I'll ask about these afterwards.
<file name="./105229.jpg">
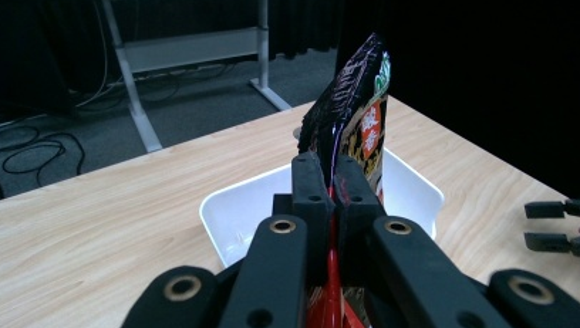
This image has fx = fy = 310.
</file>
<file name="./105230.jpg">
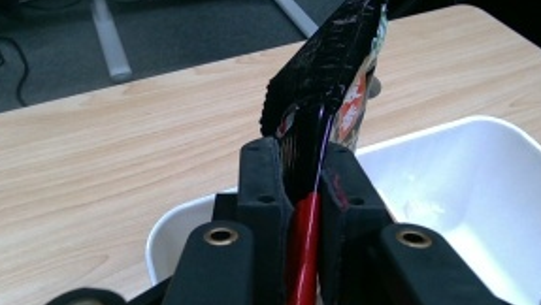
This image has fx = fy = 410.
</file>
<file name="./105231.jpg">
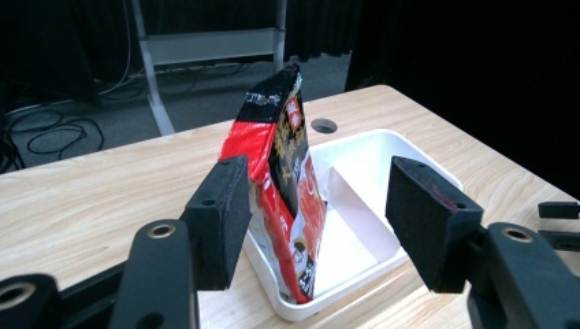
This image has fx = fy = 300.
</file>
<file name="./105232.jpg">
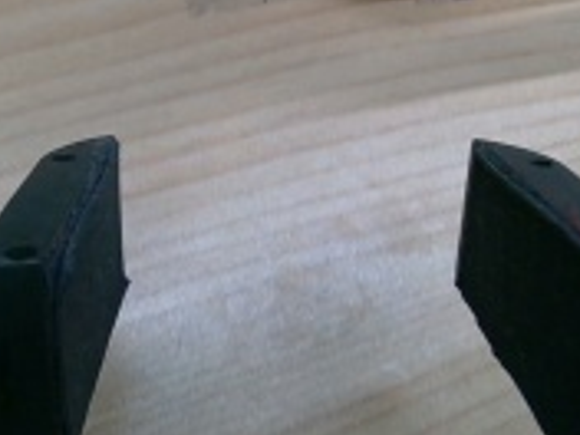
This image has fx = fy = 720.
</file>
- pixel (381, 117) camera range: 0.153 m
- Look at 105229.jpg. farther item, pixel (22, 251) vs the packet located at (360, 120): Pixel (22, 251)
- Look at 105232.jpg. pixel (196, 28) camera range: 0.157 m
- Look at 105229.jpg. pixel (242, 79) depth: 2.109 m
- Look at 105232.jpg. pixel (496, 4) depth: 0.181 m
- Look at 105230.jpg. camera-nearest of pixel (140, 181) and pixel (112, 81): Pixel (140, 181)
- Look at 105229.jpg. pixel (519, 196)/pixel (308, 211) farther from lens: Pixel (519, 196)
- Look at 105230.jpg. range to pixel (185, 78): 0.405 m
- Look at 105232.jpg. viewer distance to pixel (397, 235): 0.137 m
